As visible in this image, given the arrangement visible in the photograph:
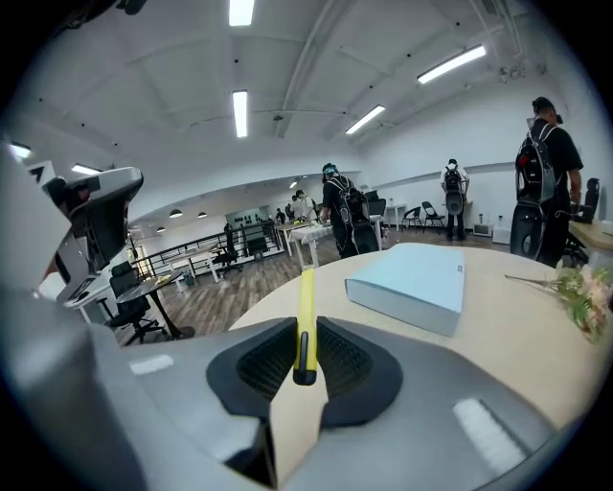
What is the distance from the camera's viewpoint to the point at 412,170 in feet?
11.27

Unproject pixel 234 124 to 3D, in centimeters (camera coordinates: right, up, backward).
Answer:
(-185.6, 304.4, -276.3)

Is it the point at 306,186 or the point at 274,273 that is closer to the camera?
the point at 274,273

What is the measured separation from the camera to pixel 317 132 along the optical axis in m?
3.91

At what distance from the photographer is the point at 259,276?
112.56 inches

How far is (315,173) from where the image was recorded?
14.793ft

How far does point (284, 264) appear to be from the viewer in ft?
10.98

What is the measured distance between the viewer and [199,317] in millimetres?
1564

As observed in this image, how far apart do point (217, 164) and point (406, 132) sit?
17.802 feet

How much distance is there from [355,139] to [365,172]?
4.230 ft

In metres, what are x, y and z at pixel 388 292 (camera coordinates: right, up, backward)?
(0.162, -0.095, -0.260)

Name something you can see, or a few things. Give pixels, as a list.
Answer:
- slim yellow utility knife (305, 312)

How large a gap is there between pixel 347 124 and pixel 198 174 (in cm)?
450.4

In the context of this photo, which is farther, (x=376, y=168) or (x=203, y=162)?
(x=376, y=168)

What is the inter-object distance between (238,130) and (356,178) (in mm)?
4788

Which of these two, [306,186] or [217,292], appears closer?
[217,292]

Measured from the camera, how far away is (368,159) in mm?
4678

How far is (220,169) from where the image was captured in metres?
3.35
